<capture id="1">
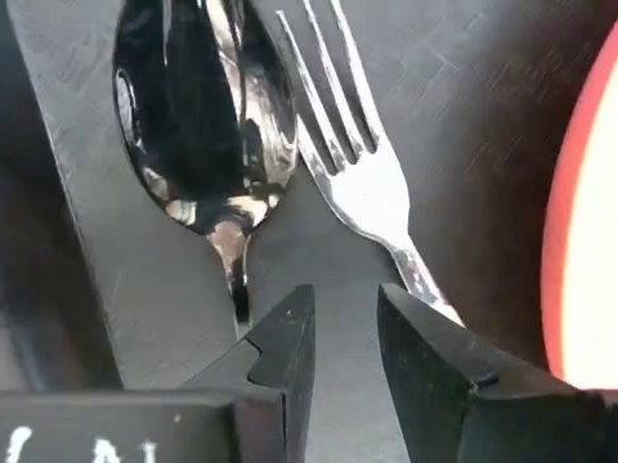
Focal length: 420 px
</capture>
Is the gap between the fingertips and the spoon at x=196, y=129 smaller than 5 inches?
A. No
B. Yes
B
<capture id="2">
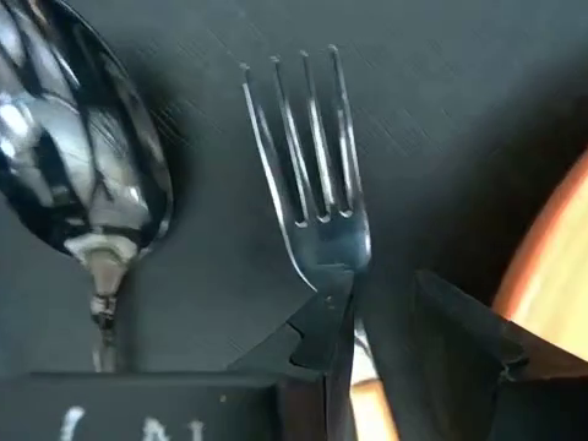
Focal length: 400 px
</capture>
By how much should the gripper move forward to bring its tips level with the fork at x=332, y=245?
0.3 inches
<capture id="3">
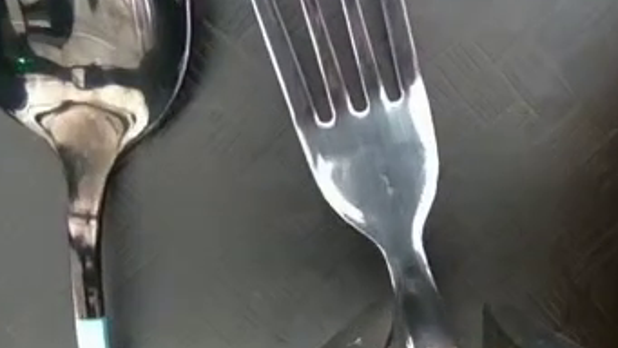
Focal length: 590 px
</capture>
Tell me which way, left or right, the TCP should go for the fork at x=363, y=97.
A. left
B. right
A
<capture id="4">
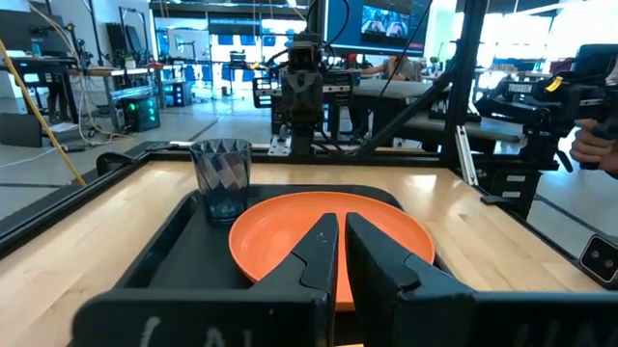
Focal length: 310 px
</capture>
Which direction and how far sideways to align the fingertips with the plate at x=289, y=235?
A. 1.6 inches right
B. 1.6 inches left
B
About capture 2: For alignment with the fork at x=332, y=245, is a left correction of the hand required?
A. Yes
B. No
A
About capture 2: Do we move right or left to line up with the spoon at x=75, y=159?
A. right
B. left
B
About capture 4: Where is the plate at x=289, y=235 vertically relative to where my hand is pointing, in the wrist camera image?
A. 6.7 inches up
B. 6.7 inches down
B
